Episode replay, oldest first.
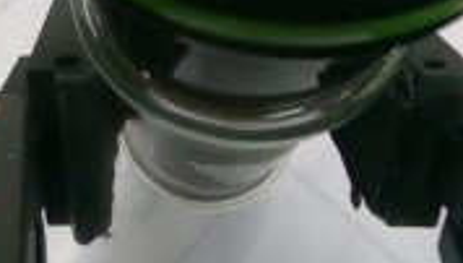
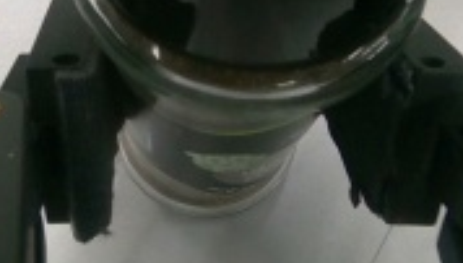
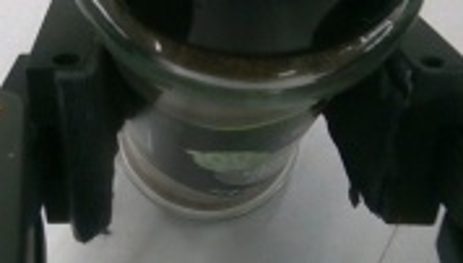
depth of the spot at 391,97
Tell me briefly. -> Close to 6.5 centimeters.
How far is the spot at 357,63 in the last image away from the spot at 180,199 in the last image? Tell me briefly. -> I get 6.0 centimeters.
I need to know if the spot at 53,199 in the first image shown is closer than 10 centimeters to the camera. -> Yes.
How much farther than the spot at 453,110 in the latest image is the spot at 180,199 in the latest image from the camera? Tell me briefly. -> Looks like 4.7 centimeters.
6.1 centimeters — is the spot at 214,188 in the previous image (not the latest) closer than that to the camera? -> No.
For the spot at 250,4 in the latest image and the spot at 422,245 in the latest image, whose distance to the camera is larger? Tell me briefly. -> Probably the spot at 422,245 in the latest image.
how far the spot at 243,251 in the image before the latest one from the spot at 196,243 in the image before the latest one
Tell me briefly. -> It's about 1.1 centimeters.
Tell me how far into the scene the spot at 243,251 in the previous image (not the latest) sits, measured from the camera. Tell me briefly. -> That's 13.1 centimeters.
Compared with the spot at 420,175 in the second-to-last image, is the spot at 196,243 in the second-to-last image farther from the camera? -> Yes.
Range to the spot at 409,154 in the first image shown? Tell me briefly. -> It's roughly 8.2 centimeters from the lens.
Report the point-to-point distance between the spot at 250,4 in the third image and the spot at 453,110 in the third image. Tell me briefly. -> Close to 3.2 centimeters.
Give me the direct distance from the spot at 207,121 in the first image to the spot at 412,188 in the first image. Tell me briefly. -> Approximately 3.6 centimeters.
